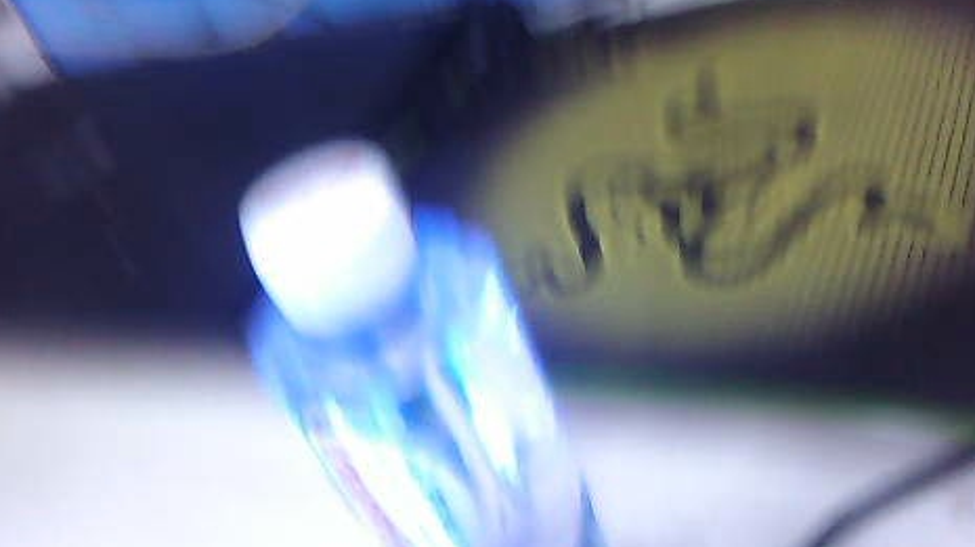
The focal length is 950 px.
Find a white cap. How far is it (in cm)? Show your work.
Pixel: (323, 221)
Edges: (255, 270), (405, 205)
Span in pixels = √((405 - 255)² + (270 - 205)²) = 163 px
Real span ≈ 3.1 cm
Depth = focal length · real span / span in pixels = 950 · 3.1 / 163 = 18.1 cm
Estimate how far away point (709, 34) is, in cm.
41.2
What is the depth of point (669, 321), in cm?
29.5
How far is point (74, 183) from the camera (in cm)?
48.4
